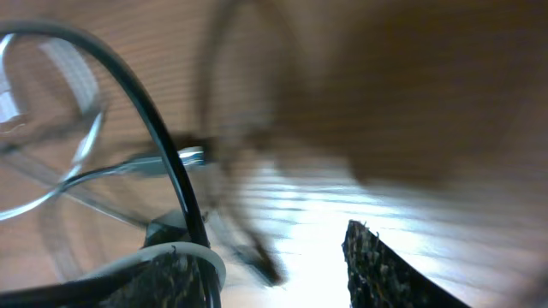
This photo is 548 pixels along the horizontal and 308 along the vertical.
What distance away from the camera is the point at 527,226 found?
98mm

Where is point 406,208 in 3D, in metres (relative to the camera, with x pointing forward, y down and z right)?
(0.112, 0.023, 0.054)

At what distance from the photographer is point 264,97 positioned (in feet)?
0.406

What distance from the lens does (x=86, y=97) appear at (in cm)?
16.3

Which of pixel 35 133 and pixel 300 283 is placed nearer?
pixel 300 283

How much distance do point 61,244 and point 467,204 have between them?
0.830ft

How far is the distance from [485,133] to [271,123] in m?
0.081

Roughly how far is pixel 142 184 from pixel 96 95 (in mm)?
58

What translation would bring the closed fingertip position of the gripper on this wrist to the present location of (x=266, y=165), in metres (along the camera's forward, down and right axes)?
(0.035, -0.029, -0.002)

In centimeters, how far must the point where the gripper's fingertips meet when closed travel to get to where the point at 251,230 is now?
4.7

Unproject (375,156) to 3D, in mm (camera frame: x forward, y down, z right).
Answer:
(112, 2, 42)

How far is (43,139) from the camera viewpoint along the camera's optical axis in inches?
7.25

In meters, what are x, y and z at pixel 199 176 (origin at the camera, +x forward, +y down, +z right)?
(0.145, 0.013, -0.038)

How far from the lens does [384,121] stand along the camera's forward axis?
0.108 meters

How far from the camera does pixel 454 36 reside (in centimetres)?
9.5

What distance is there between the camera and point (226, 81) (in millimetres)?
129

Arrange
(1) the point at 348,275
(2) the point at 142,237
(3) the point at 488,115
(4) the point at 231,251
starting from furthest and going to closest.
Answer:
(2) the point at 142,237 → (4) the point at 231,251 → (1) the point at 348,275 → (3) the point at 488,115

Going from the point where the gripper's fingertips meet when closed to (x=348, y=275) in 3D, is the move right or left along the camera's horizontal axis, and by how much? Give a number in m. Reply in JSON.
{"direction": "right", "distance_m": 0.035}

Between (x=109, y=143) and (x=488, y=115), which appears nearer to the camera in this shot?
(x=488, y=115)

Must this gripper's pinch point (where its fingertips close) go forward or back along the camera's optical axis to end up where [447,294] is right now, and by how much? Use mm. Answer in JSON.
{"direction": "back", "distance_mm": 40}

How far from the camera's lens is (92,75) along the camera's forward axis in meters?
0.157

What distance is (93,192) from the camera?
177 millimetres

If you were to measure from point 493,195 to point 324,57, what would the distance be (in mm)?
81

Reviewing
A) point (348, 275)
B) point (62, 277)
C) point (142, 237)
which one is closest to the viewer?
point (348, 275)

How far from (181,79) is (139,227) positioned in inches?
3.75

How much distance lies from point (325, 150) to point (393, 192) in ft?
0.106

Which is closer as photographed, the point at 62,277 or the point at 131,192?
the point at 131,192
